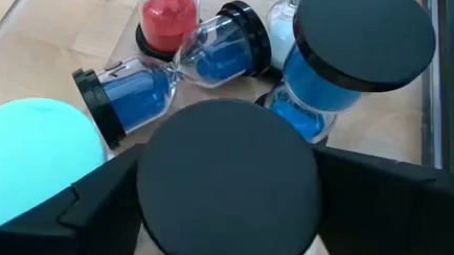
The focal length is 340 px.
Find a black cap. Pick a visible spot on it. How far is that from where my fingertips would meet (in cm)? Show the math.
Where the fingertips would meet: at (225, 159), depth: about 10.9 cm
Black cap: at (364, 32), depth: about 11.1 cm
Forward = object depth - fingertip depth = 11.1 - 10.9 = 0.2 cm
Right of the fingertips: about 4.6 cm
Down from the fingertips: about -4.1 cm
Distance = sqrt(forward^2 + right^2 + down^2) = sqrt(0.2^2 + 4.6^2 + (-4.1)^2) = 6.2 cm
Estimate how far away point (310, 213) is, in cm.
8.0
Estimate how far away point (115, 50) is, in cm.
23.0
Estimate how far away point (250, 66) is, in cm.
19.3
